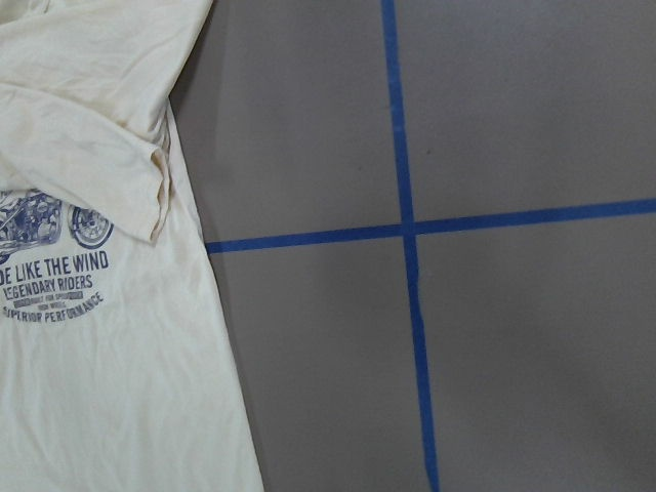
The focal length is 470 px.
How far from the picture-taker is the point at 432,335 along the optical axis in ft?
1.193

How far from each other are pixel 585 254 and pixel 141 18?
40.3cm

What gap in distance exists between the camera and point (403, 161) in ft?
1.172

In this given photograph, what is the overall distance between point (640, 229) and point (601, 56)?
0.117 meters

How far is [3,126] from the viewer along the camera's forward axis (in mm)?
466

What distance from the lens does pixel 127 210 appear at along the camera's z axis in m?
0.433

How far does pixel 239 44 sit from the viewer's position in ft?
1.270

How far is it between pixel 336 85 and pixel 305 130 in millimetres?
42

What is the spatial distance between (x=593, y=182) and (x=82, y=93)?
434mm

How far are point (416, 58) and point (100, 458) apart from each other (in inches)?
18.56

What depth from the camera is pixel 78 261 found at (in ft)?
1.497

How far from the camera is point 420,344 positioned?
14.46 inches

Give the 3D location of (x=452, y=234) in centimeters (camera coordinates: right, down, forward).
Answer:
(9.1, -0.8, 35.2)

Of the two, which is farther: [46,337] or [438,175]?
[46,337]

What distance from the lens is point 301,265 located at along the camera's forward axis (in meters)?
0.390

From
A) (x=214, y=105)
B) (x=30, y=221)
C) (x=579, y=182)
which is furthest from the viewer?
(x=30, y=221)

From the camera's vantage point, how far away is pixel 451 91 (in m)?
0.342

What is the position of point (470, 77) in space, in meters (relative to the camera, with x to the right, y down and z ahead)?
(0.101, -0.119, 0.337)

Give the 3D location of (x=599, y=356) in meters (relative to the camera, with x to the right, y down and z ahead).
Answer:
(0.188, 0.078, 0.330)

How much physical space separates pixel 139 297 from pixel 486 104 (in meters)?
0.339

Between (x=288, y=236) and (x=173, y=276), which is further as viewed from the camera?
(x=173, y=276)

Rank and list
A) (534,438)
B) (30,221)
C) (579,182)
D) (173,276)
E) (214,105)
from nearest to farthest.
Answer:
(579,182), (534,438), (214,105), (173,276), (30,221)

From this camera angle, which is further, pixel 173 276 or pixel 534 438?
pixel 173 276
